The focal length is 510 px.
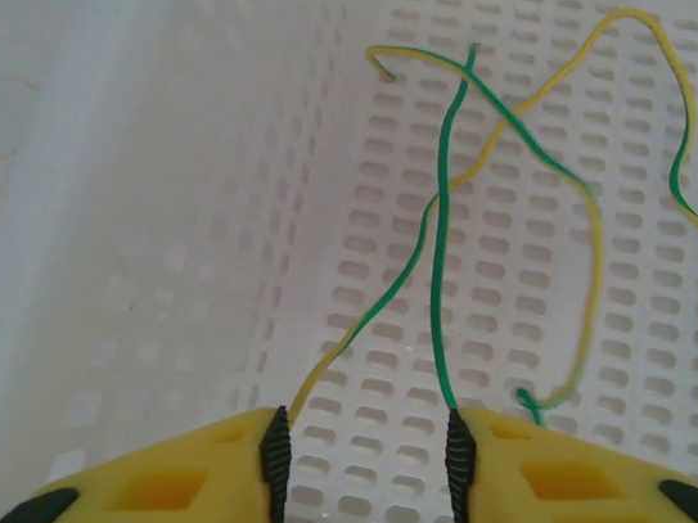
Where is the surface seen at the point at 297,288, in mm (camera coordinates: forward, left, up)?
(174, 18, -9)

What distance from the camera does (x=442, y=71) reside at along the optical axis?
0.623ft

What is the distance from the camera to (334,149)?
18.3 cm

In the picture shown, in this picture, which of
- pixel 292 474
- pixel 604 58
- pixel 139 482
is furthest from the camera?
pixel 604 58

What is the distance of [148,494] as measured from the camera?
7.3 centimetres

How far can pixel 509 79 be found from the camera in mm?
189

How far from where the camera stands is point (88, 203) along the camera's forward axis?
8.6cm

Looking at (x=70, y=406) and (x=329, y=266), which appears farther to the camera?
(x=329, y=266)

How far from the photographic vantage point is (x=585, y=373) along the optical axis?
0.171 metres

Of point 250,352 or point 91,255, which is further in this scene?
point 250,352

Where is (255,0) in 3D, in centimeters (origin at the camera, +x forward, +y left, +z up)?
(12.4, 2.3, 6.5)

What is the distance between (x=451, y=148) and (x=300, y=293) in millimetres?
77

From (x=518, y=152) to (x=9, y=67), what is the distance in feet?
0.665

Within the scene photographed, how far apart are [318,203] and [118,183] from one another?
0.093 m

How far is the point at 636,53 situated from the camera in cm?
19.0

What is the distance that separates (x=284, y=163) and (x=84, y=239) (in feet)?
0.256

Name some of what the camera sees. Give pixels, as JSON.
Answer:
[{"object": "yellow-and-green cable", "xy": [365, 323]}]

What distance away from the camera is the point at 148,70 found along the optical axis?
0.093m
